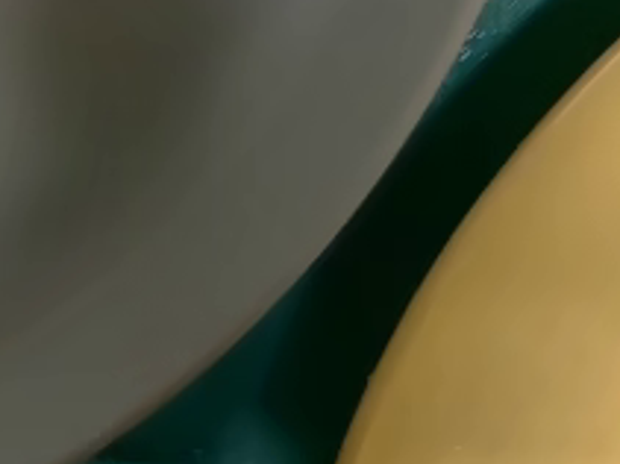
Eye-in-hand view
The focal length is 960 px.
What depth would a depth sensor at the camera report for the spot at pixel column 92, row 397? Answer in a sentence. Answer: The camera sees the spot at pixel column 92, row 397 at a depth of 8.8 cm.
Can you tell how far the spot at pixel column 186, row 233 is from the camera? Answer in a sentence. Answer: The camera sees the spot at pixel column 186, row 233 at a depth of 9.4 cm.
is the camera less than 20 cm away from the spot at pixel column 500, row 160
Reply YES or NO. Answer: YES
What distance is the spot at pixel column 36, row 177 from the camera at? Answer in a sentence. Answer: Measured from the camera, the spot at pixel column 36, row 177 is 9.6 cm away.
Estimate the distance between the camera and the spot at pixel column 277, row 186. Answer in a sentence. Answer: From where the picture was taken, the spot at pixel column 277, row 186 is about 9.1 cm away.
is the spot at pixel column 439, row 433 further away than 30 cm from cam
Reply YES or NO. Answer: NO
Find the distance between the spot at pixel column 374, row 430 and the camera. Answer in a sentence. Answer: The spot at pixel column 374, row 430 lies at roughly 10.2 cm from the camera.
